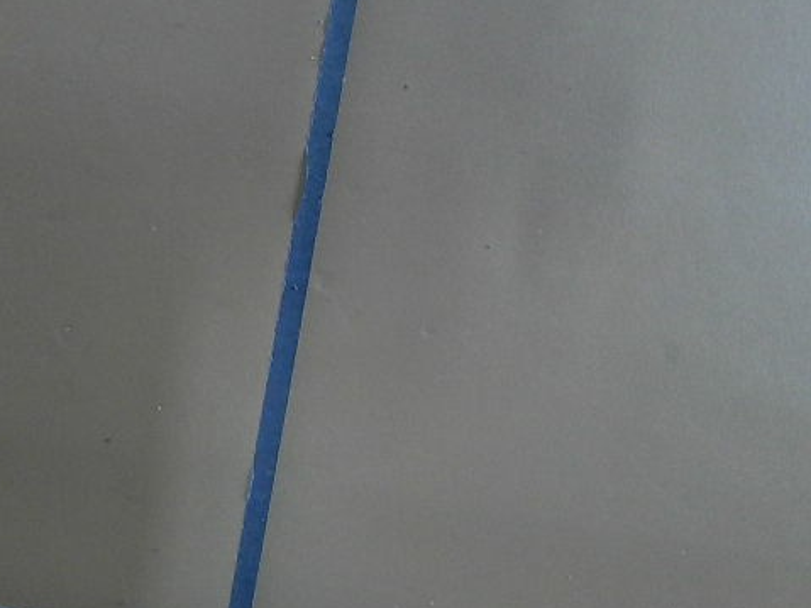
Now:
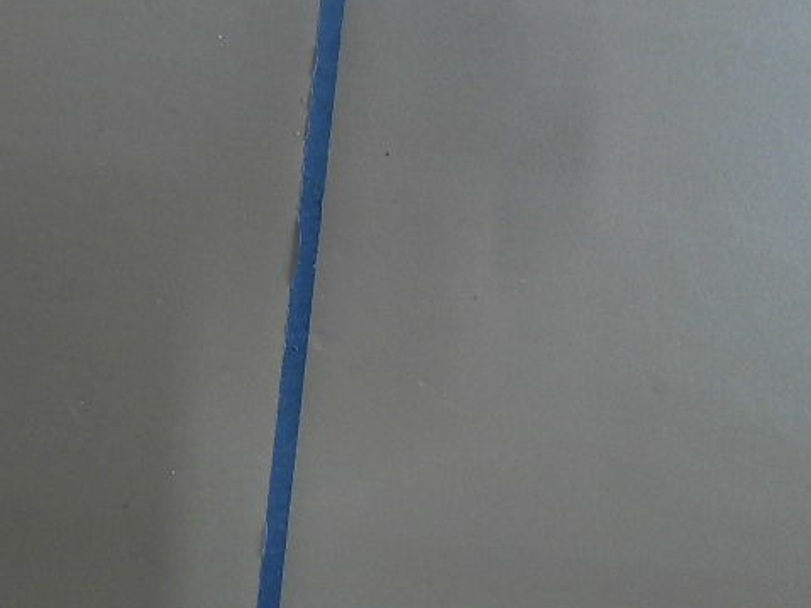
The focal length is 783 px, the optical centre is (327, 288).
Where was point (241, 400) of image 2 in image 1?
[234, 338]
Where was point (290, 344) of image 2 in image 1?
[289, 283]
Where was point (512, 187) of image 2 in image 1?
[535, 131]
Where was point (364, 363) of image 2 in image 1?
[366, 307]
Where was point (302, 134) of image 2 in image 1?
[316, 59]
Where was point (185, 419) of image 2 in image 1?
[175, 354]
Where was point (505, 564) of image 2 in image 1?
[497, 525]
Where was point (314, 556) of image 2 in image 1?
[300, 504]
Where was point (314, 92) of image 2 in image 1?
[332, 14]
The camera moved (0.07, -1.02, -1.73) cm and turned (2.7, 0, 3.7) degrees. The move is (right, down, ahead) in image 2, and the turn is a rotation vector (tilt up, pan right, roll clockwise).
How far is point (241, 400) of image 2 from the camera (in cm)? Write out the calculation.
In image 1: (234, 338)
Lens distortion: small
Without the rotation = (234, 338) rotated by (-2.7, 0, -3.7) degrees = (238, 381)
Parallax in y = 381 − 400 = -19 px
Pixels from centre = 381 − 288 = 93 px
Depth = (focal length × move down − pixels from centre × move ahead) ÷ parallax = (783 × (-1.02) − 93 × (-1.73)) ÷ (-19) = (-798.66 − (-160.89)) ÷ (-19) = -637.77 ÷ (-19) = 33.6 cm
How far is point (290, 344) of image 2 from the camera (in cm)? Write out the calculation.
In image 1: (289, 283)
Lens distortion: small
Without the rotation = (289, 283) rotated by (-2.7, 0, -3.7) degrees = (290, 322)
Parallax in y = 322 − 344 = -22 px
Pixels from centre = 322 − 288 = 34 px
Depth = (focal length × move down − pixels from centre × move ahead) ÷ parallax = (783 × (-1.02) − 34 × (-1.73)) ÷ (-22) = (-798.66 − (-58.82)) ÷ (-22) = -739.84 ÷ (-22) = 33.6 cm
